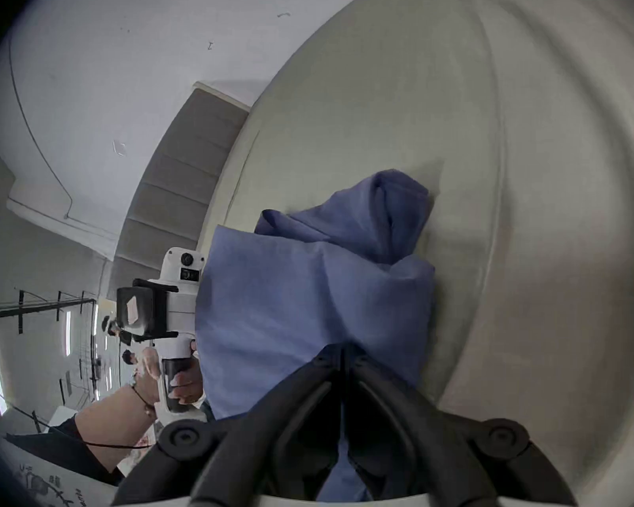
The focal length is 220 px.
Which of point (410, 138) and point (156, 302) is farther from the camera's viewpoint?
point (156, 302)

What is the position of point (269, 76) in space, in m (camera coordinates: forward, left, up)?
(0.906, 0.268, 0.895)

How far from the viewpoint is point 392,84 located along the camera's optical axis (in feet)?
0.463

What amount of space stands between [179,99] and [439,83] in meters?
1.562

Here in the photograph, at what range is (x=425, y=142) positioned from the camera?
0.105 meters

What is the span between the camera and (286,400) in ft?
0.208

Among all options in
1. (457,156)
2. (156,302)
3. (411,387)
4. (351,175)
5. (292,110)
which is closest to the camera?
(411,387)

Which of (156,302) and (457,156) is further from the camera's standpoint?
(156,302)

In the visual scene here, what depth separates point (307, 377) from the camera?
0.250 feet

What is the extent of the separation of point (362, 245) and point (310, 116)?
0.693 feet

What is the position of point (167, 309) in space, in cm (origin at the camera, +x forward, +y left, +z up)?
(18.8, 14.8, -5.3)

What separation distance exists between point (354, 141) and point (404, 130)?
4.8 centimetres

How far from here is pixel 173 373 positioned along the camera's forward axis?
0.726 ft

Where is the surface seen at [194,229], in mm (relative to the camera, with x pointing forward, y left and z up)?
(881, 530, 100)

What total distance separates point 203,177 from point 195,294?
0.891m

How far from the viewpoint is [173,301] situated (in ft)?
0.639

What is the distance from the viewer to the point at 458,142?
0.088 metres

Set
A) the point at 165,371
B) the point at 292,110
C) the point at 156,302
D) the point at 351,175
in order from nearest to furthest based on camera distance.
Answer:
the point at 351,175, the point at 156,302, the point at 165,371, the point at 292,110

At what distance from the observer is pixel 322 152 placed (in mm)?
193

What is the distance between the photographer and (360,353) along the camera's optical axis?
9.2cm

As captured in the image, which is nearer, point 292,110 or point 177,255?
point 177,255

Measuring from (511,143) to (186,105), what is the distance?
1.334 m

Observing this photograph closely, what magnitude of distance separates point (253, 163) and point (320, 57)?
0.873 feet
